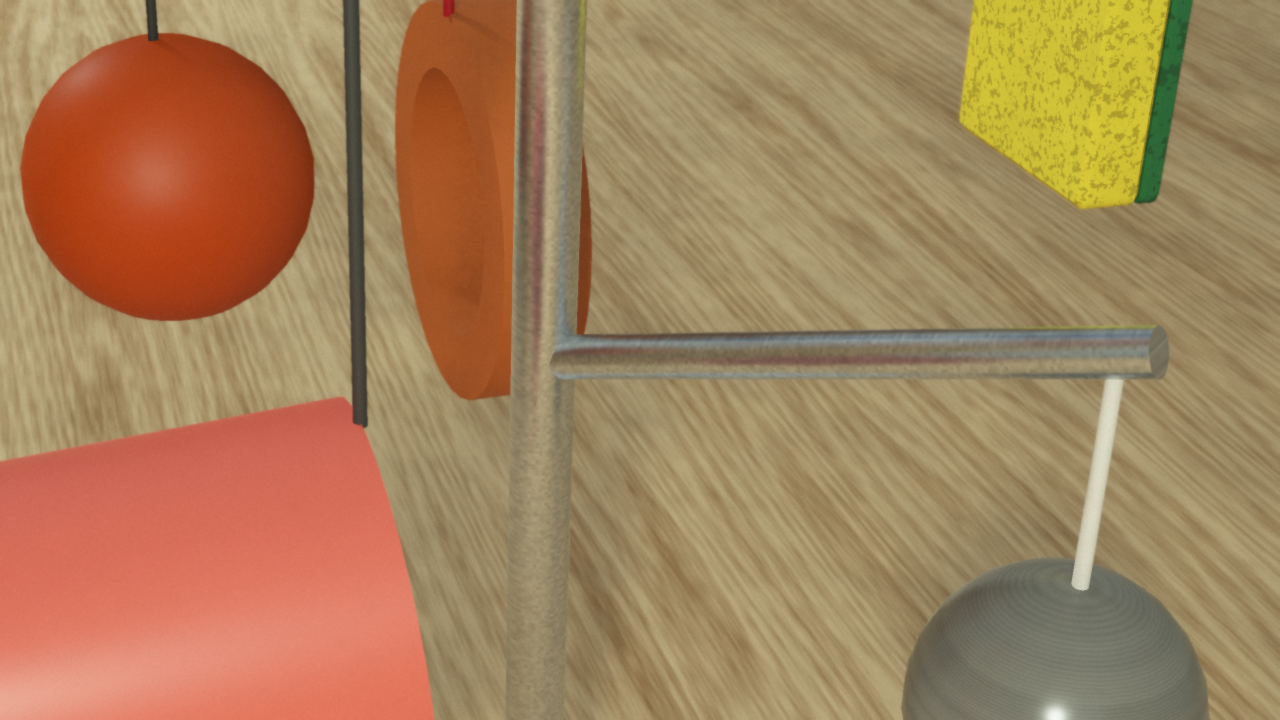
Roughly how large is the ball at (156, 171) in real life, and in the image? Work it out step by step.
True size ≈ 6.5 cm
Edge pixels: (36, 111), (299, 243)
Size in the image = √((299 − 36)² + (243 − 111)²) = 294 px
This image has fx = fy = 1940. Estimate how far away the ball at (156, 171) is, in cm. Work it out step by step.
Distance = focal length × true size / size in the image = 1940 × 6.5 / 294 = 42.9 cm
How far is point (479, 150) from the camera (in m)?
0.511
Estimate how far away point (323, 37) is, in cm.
142.0
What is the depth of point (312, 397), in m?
0.905
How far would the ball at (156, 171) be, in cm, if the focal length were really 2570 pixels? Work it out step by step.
Distance = focal length × true size / size in the image = 2570 × 6.5 / 294 = 56.8 cm
